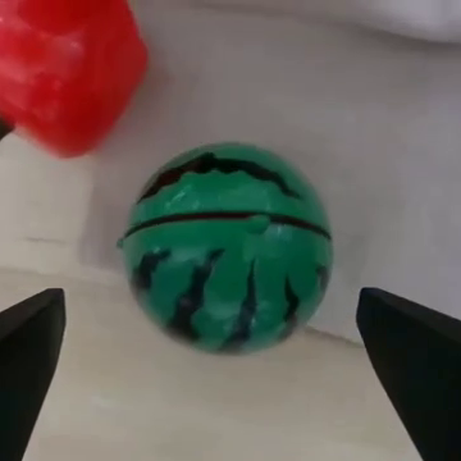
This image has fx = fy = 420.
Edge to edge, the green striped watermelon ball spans six centimetres.
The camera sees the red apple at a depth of twelve centimetres.
